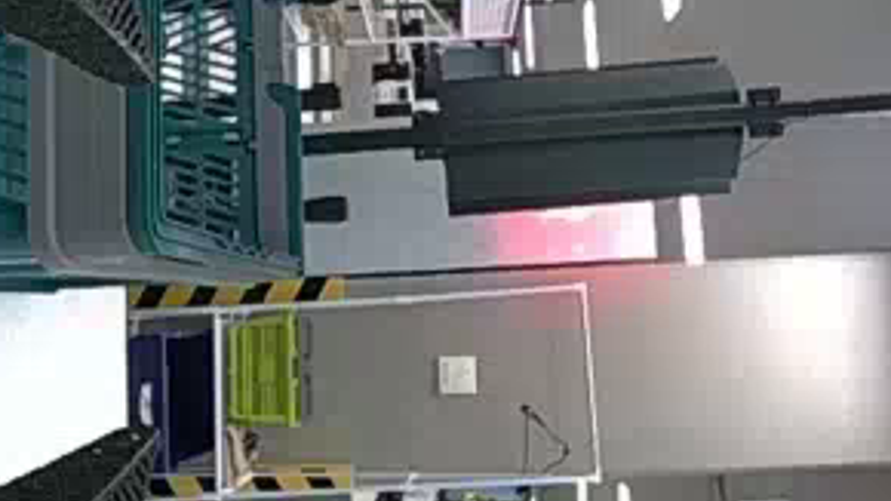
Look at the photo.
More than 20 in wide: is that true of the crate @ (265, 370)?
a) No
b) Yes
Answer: a)
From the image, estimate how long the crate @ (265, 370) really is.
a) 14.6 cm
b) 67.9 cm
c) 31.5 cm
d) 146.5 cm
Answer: c)
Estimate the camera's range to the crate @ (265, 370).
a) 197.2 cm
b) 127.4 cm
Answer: a)
